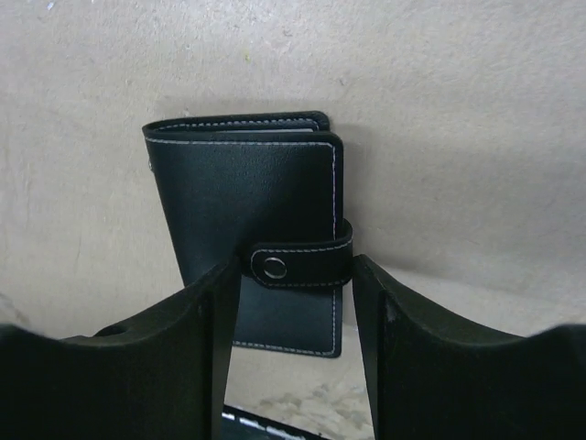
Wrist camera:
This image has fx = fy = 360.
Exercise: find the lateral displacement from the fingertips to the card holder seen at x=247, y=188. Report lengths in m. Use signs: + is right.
-0.017
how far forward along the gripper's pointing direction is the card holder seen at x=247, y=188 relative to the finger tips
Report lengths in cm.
1.0
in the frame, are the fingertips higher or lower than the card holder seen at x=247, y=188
lower
